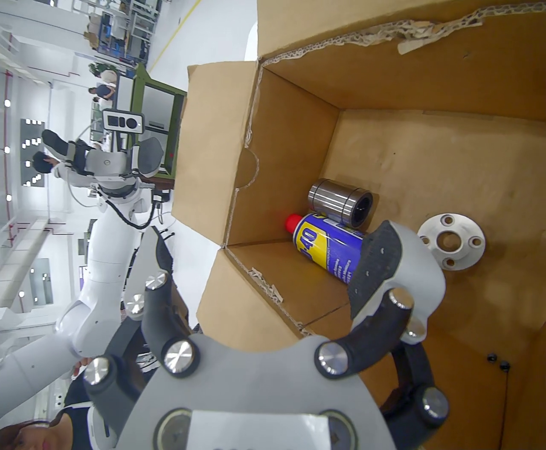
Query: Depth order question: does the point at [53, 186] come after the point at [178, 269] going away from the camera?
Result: yes
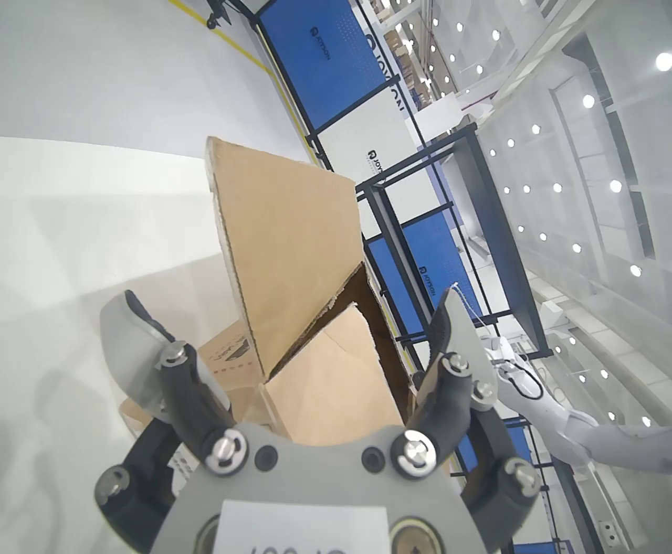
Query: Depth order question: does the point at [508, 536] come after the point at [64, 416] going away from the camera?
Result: no
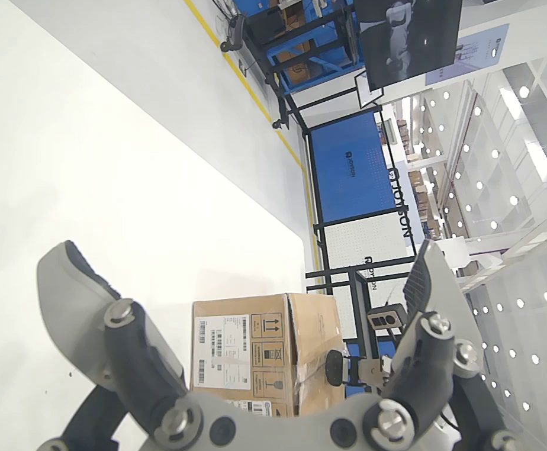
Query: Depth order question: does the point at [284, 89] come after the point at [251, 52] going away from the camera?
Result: yes
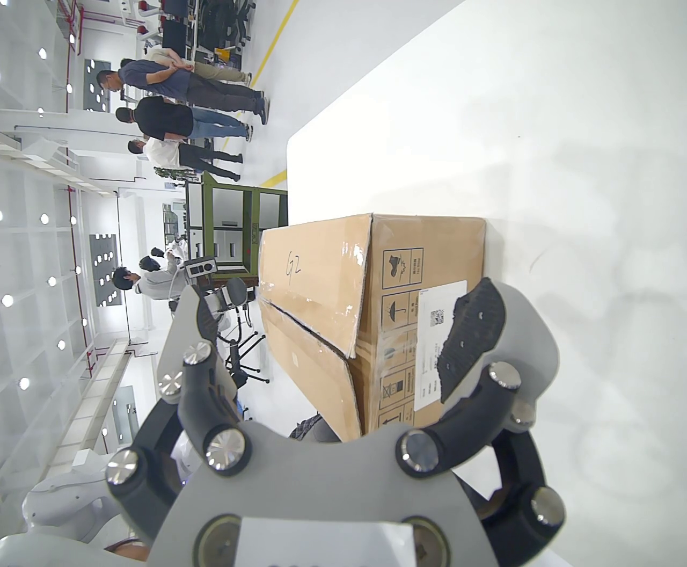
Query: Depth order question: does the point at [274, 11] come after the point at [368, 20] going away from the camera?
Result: yes
